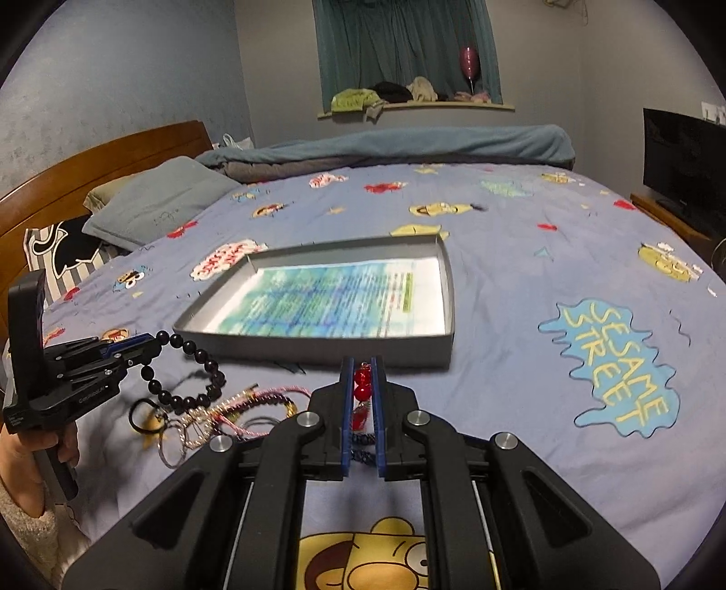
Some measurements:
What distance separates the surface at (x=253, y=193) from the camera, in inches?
The surface at (x=253, y=193) appears at a camera distance of 38.2 inches.
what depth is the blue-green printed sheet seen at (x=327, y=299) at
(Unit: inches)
The depth at the blue-green printed sheet seen at (x=327, y=299) is 12.9 inches.
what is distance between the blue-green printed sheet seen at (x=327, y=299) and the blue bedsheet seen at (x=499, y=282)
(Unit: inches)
The estimated distance from the blue bedsheet seen at (x=499, y=282) to the blue-green printed sheet seen at (x=327, y=299) is 8.0 inches.
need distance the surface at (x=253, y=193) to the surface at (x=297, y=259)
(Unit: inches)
distance from the surface at (x=253, y=193) to the surface at (x=297, y=259) is roughly 29.1 inches
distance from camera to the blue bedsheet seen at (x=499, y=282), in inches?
Along the camera's viewing axis, the blue bedsheet seen at (x=499, y=282) is 11.5 inches out.
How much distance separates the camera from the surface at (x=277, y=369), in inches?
The surface at (x=277, y=369) appears at a camera distance of 9.5 inches.
